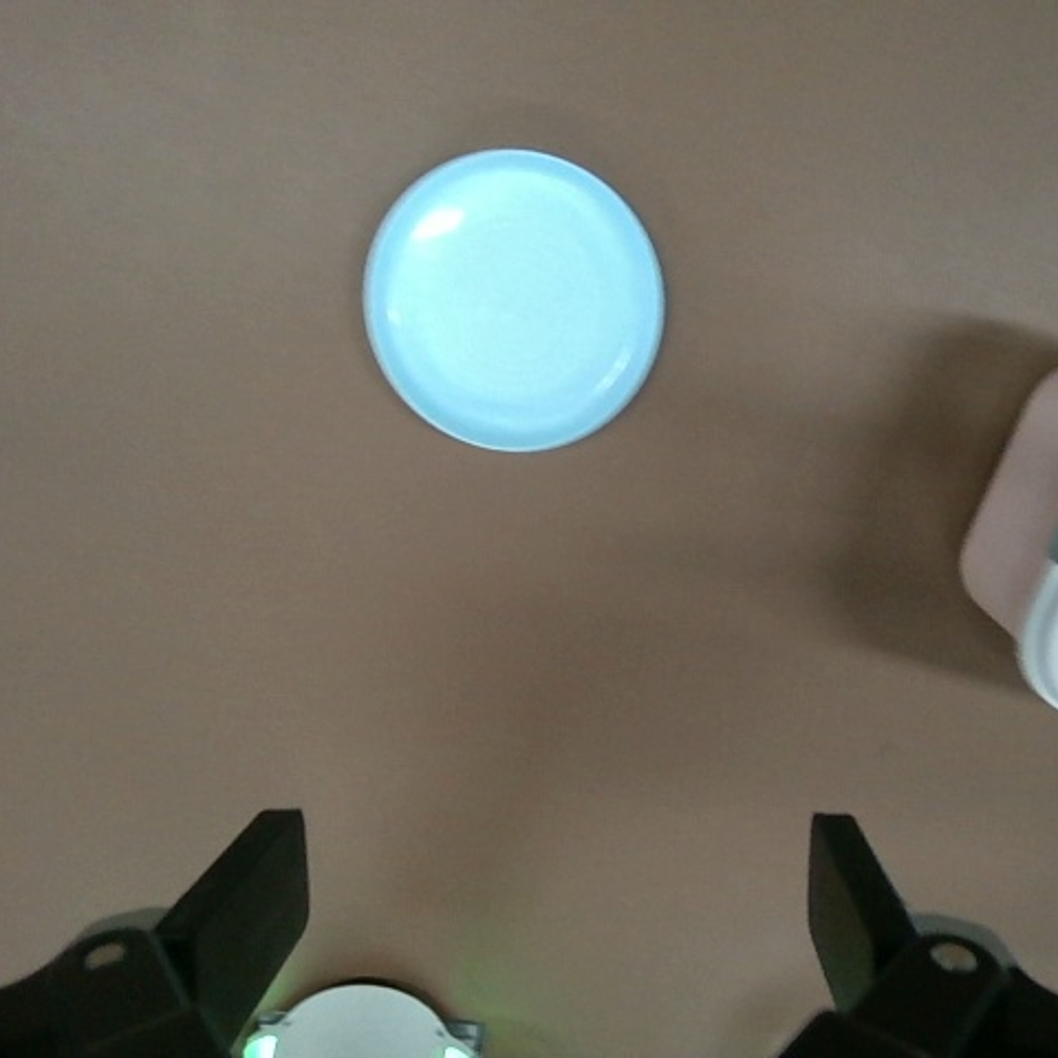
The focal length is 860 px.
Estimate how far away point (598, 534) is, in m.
0.613
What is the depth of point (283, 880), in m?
0.142
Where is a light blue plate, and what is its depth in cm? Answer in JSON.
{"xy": [512, 276], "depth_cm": 54.8}
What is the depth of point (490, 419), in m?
0.574
